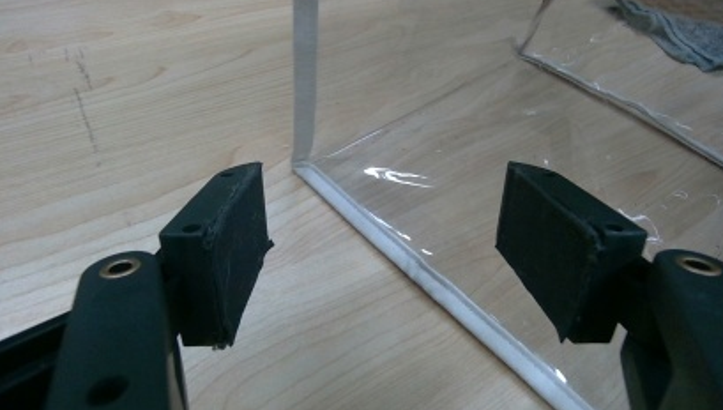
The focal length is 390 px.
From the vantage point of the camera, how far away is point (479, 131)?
10.47 inches

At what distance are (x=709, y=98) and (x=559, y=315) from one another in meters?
0.386

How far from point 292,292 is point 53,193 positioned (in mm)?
133

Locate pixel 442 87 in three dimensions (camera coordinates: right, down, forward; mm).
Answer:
(62, -90, 294)

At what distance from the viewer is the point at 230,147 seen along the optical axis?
0.227 meters

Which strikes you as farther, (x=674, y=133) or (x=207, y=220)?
(x=674, y=133)

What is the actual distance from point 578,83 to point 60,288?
37.6 cm

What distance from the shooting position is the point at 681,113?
1.033ft

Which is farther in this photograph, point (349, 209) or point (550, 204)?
point (349, 209)

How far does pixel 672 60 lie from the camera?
0.375 metres

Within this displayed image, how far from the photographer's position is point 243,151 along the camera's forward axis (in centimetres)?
22.7

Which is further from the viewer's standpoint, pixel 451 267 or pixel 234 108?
pixel 234 108

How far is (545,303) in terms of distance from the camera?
0.291ft

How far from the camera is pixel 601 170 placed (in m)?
0.257

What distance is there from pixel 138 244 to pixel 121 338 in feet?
0.470

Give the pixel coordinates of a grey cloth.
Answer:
(676, 25)

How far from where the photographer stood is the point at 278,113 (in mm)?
250

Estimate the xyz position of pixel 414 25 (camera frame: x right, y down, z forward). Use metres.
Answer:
(0.049, -0.164, 0.349)
